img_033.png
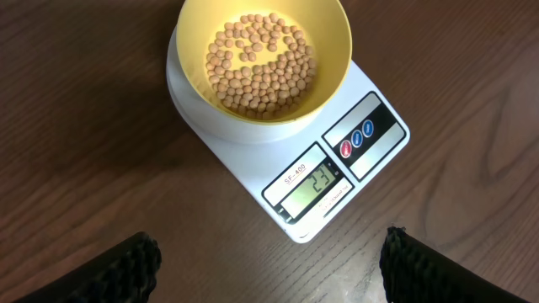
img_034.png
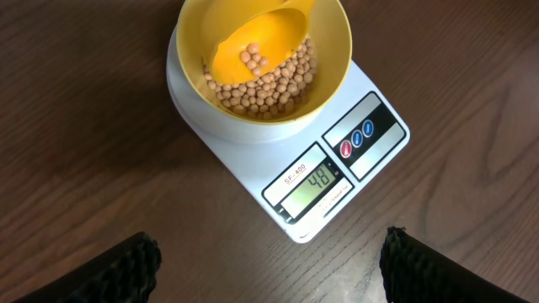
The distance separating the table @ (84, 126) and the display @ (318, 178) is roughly 217 mm.
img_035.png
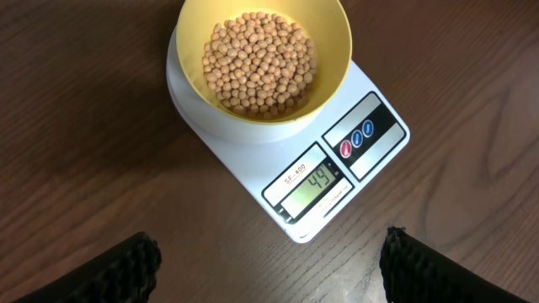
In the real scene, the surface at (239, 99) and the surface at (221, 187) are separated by 86 mm, point to point.
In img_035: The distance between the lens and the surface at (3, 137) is 239 mm.
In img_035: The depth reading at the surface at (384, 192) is 267 mm.
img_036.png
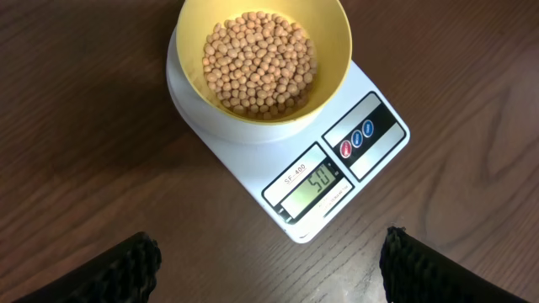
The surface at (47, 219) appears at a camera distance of 235 mm.
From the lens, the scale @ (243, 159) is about 234 mm away.
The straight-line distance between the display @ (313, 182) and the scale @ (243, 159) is 65 mm.
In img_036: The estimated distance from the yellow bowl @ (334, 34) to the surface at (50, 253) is 296 mm.
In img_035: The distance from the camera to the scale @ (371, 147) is 252 mm.
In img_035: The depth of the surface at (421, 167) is 274 mm.
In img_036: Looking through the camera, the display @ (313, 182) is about 242 mm away.
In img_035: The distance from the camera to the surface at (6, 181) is 235 mm.
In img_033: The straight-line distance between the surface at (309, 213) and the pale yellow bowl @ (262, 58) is 138 mm.
